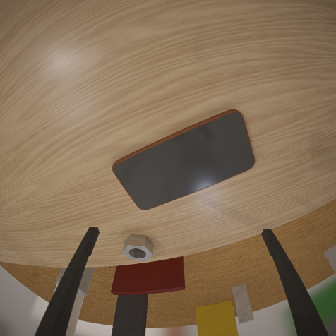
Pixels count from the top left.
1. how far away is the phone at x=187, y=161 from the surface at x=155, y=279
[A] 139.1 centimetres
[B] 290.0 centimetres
[A] 139.1 centimetres
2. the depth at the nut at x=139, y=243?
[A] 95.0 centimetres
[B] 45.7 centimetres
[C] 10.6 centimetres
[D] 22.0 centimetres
[D] 22.0 centimetres
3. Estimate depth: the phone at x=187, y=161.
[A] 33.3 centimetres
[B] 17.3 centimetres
[B] 17.3 centimetres
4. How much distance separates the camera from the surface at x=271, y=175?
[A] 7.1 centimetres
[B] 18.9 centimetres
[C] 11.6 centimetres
[B] 18.9 centimetres
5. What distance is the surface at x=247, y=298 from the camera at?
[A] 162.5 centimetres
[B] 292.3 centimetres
[A] 162.5 centimetres
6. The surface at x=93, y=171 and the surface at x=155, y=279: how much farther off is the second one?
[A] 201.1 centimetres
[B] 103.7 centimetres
[B] 103.7 centimetres
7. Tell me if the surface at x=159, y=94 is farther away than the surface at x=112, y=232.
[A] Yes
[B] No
[B] No
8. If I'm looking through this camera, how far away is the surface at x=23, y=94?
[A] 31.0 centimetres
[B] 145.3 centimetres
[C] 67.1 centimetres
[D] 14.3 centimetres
[D] 14.3 centimetres
